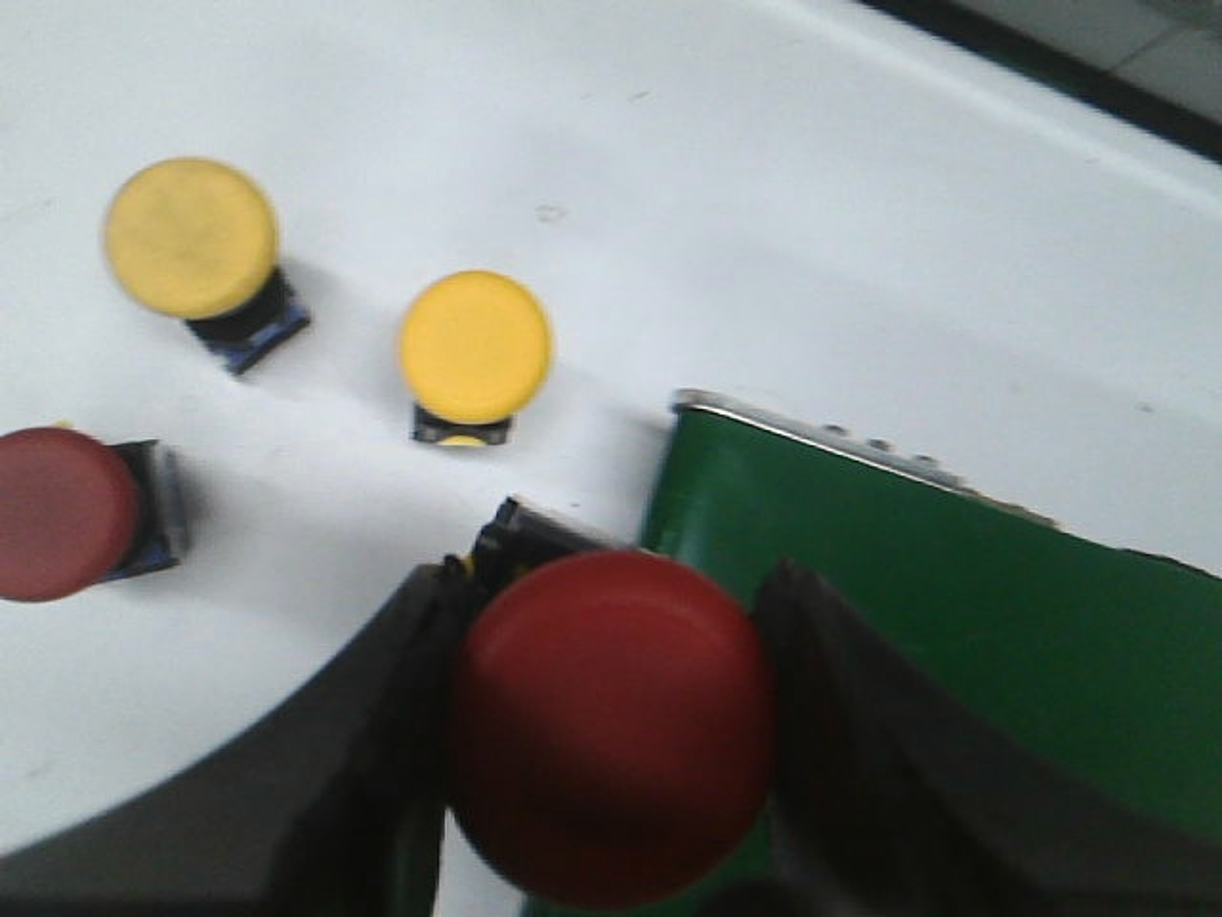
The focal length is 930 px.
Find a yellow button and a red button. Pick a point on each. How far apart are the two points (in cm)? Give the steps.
Yellow button: pixel (188, 224), depth ≈ 21.2 cm
Red button: pixel (69, 497), depth ≈ 20.0 cm
Difference in the image plane ≈ 6.3 cm
Depth difference = 21.2 − 20.0 = 1.2 cm
Distance = √(difference in the image plane² + depth difference²) = √(6.3² + 1.2²) = 6.4 cm
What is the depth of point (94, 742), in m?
0.26
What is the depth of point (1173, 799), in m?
0.25
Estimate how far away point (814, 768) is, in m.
0.10
